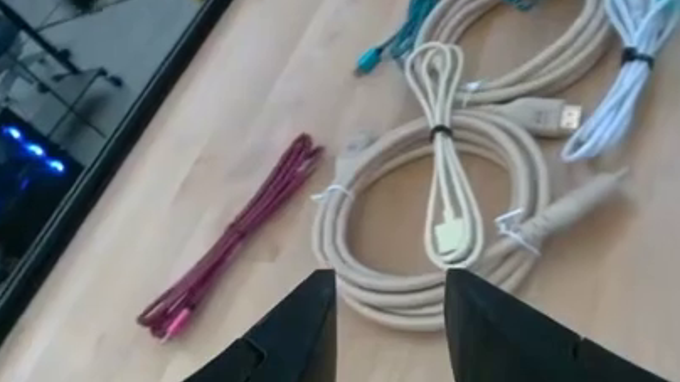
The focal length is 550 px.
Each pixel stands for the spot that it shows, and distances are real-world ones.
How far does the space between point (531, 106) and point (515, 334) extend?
24.0 centimetres

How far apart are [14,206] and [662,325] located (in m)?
2.526

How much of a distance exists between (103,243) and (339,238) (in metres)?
0.257

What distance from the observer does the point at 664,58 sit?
0.286 meters

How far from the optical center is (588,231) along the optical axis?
25.1 cm

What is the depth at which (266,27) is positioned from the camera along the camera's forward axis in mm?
551

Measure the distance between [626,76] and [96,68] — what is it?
3295mm

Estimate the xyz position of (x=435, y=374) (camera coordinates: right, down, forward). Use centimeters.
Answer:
(4.3, 8.3, 24.8)

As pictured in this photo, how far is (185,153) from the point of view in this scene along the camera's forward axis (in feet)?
1.578

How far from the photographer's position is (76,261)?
469mm

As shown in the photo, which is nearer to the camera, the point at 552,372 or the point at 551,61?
the point at 552,372

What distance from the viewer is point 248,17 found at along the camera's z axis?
587 mm

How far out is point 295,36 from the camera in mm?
507

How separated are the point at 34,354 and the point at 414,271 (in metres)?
0.318

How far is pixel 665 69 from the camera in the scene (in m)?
0.282

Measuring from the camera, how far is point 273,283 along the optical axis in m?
0.333

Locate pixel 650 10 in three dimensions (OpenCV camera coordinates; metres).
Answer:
(0.158, -0.092, 0.276)

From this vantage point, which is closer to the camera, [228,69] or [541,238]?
[541,238]

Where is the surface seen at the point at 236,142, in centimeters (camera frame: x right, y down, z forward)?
(-8.6, -4.0, 45.0)

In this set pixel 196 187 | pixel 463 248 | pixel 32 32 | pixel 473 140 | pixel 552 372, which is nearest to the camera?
pixel 552 372

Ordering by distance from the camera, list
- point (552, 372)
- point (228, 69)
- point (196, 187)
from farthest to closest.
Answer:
point (228, 69)
point (196, 187)
point (552, 372)

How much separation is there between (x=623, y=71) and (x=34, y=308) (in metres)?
0.472

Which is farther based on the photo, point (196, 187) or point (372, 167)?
point (196, 187)
